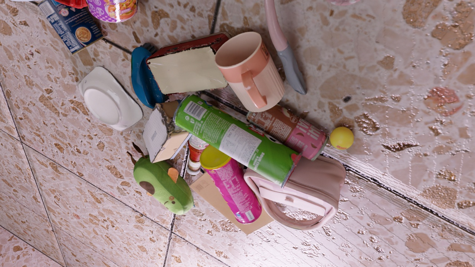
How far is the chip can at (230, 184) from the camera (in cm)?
74.2
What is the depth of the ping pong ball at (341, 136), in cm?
59.5
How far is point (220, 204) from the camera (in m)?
0.858
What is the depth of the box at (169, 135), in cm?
76.1
